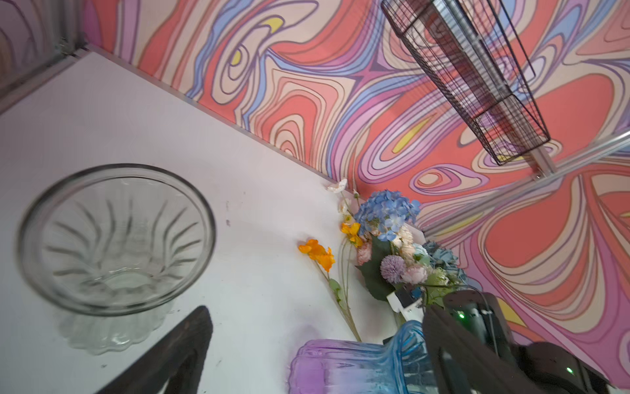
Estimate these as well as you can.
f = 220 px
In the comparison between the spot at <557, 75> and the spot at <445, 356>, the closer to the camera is the spot at <445, 356>.
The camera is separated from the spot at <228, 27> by 17.2 in.
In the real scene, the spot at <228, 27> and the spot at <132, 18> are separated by 7.0 in, point to point.
